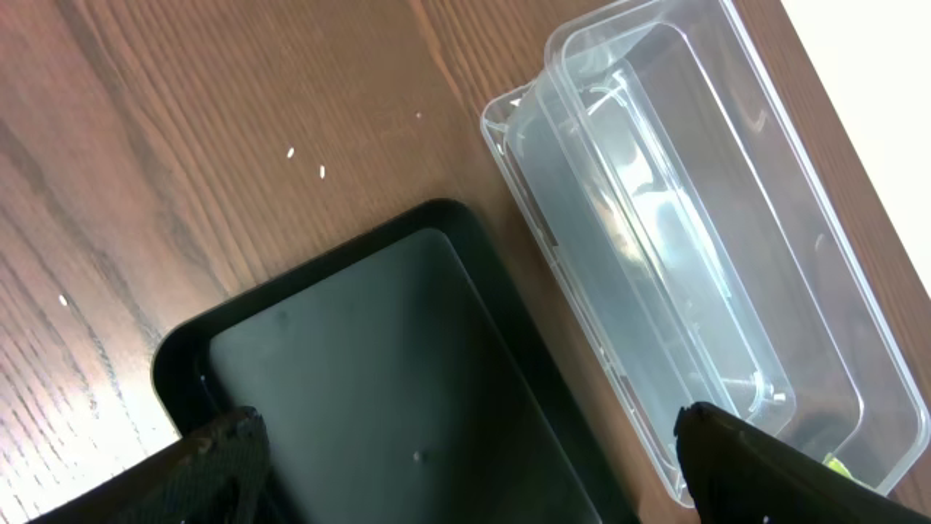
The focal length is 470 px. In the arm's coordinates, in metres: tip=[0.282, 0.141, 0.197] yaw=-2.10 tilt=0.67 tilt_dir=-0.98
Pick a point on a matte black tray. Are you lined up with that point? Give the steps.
Matte black tray: at (380, 350)
Where the gripper would land if lowered vertically: (355, 360)
Gap right in the picture ≈ 0.015 m
Gap up in the picture ≈ 0.006 m
Picture right, in the arm's axes = (cos(yaw), sin(yaw)) = (cos(-2.10), sin(-2.10)) = (-0.505, -0.863)
Picture up, in the arm's axes = (-sin(yaw), cos(yaw)) = (0.863, -0.505)
Move = gap right · picture right + gap up · picture up = 0.015 · (-0.505, -0.863) + 0.006 · (0.863, -0.505) = (-0.002, -0.016) m
Goal = tip + move = (0.282, 0.141) + (-0.002, -0.016) = (0.280, 0.125) m
Length of the move = √((-0.002)² + (-0.016)²) = 0.016 m
Lined up (within 0.02 m)? 0.016 < 0.02, so yes
